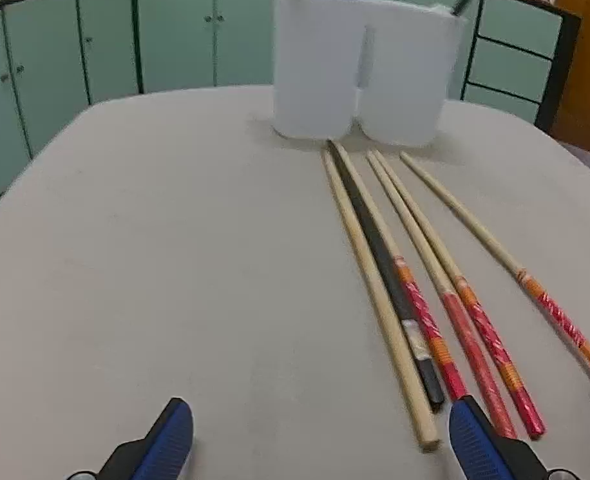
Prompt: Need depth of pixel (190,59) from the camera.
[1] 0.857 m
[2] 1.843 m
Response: 2

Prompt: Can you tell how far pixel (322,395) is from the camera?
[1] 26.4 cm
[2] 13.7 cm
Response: 2

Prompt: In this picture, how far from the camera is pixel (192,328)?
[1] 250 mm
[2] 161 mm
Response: 2

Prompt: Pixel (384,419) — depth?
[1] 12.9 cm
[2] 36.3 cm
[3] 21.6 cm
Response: 1

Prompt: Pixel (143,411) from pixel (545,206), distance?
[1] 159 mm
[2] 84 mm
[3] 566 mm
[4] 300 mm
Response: 4

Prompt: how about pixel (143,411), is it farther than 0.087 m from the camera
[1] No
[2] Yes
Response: 2

